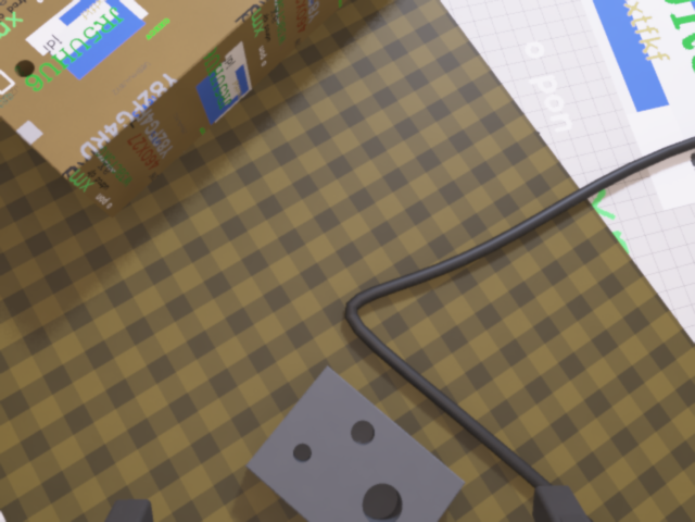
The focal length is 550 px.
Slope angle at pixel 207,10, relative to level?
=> 0 degrees.
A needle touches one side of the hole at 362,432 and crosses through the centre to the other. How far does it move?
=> 0.01m.
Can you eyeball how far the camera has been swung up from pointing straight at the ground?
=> 13 degrees.
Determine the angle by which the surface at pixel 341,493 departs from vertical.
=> 90 degrees.
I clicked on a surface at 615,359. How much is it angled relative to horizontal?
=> 0 degrees.
